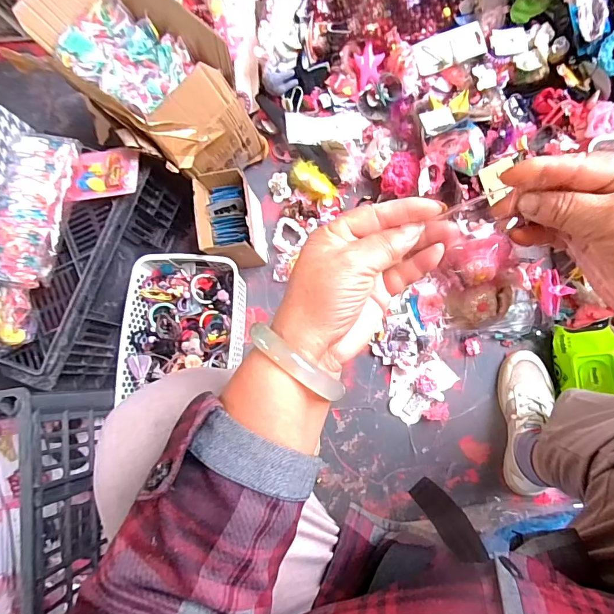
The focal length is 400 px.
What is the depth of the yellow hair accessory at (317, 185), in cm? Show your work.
Edge pixels: (292, 164), (332, 203)
Physical size: about 11.0 cm
Size in the image = sqrt((332 - 292)^2 + (203 - 164)^2) = 56 px
Depth = focal length * physical size / size in the image = 400 * 11.0 / 56 = 78.6 cm
